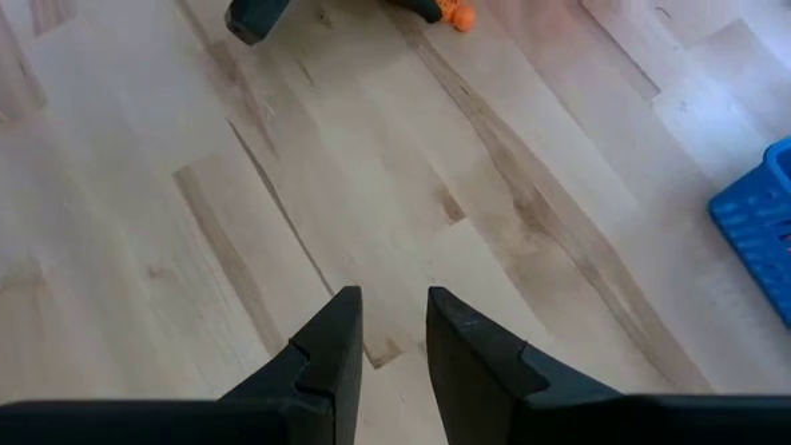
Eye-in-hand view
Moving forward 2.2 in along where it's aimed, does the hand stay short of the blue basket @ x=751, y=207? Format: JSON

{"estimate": true}

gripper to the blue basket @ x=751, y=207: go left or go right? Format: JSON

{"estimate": "right"}

